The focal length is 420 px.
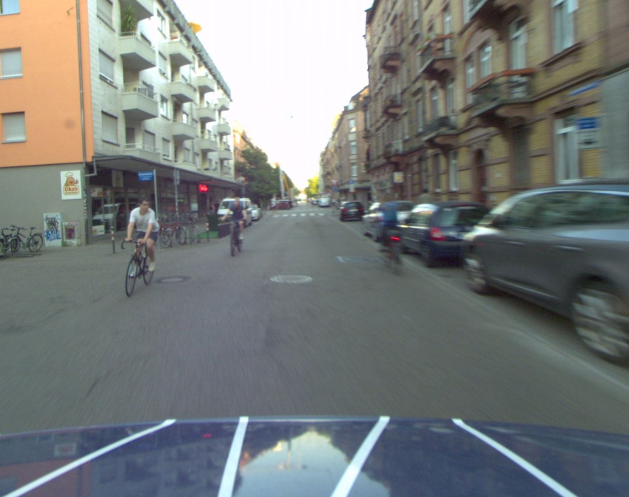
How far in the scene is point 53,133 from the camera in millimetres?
15525

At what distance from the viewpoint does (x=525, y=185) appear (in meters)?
15.4

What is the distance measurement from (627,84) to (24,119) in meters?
19.8

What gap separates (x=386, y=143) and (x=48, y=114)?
27.9 metres

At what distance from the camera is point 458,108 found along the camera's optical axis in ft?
67.0

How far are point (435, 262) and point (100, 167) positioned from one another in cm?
1468

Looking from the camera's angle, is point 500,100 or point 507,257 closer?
point 507,257

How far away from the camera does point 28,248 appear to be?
1377cm

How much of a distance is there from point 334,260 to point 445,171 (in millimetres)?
13059

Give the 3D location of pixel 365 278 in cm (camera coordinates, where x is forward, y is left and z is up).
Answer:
(921, -97, -59)

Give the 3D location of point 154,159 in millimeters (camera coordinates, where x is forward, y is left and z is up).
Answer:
(20335, 8464, 4623)

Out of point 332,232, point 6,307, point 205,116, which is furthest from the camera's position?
point 205,116

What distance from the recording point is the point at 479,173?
62.9 feet

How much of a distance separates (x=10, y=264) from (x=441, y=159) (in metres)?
20.5

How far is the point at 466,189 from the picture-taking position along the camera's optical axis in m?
20.1

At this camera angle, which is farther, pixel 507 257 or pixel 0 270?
pixel 0 270

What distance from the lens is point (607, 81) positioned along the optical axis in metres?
10.8

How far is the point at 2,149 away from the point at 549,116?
20267mm

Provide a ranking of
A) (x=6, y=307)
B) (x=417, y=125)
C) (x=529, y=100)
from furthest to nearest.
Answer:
1. (x=417, y=125)
2. (x=529, y=100)
3. (x=6, y=307)

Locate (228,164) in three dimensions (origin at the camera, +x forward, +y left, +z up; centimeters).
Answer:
(4643, 1032, 973)

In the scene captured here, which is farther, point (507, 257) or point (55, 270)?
point (55, 270)

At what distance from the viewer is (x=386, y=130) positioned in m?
36.9

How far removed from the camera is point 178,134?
26444 mm
